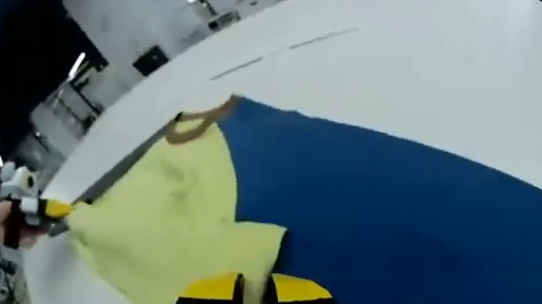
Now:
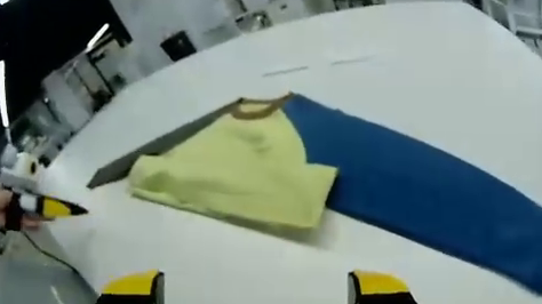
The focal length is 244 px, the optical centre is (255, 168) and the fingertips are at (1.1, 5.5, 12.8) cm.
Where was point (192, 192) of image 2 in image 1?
[107, 259]
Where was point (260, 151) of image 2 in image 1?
[178, 195]
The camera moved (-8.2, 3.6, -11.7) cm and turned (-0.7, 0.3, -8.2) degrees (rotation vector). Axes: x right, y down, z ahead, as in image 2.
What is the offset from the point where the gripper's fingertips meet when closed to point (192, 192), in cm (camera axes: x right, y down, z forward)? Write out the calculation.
Same point in image 1: (107, 259)
Lens distortion: too large to triangulate
Depth ~ 32.0 cm
Right of the camera ~ -8.5 cm
Down from the camera ~ 3.2 cm
Offset = (right, down, depth) - fingertips = (-8.5, 3.2, 32.0) - (1.1, 5.5, 12.8) = (-9.6, -2.3, 19.2) cm
Would closing now pinch that exact spot? no
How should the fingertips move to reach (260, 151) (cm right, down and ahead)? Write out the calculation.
Same point in image 1: (178, 195)
Lens distortion: small
Without the rotation = (178, 195) rotated by (0.7, -0.3, 8.2) degrees = (174, 181)
Parallax in x = 174 - 260 = -86 px
Pixels from centre = 174 - 255 = -81 px
Depth = (focal length * move right - pixels from centre * move ahead) / parallax = (244 * (-8.2) - (-81) * (-11.7)) / (-86) = (-2000.8 - 947.7) / (-86) = -2948.5 / (-86) = 34.3 cm
Right of the camera = (x - centre x) * depth / focal length = (260 - 255) * 34.3 / 244 = 0.7 cm
Down from the camera = (y - centre y) * depth / focal length = (151 - 168) * 34.3 / 244 = -2.4 cm
Offset = (right, down, depth) - fingertips = (0.7, -2.4, 34.3) - (1.1, 5.5, 12.8) = (-0.4, -7.9, 21.5) cm
Would closing now pinch that exact spot? no
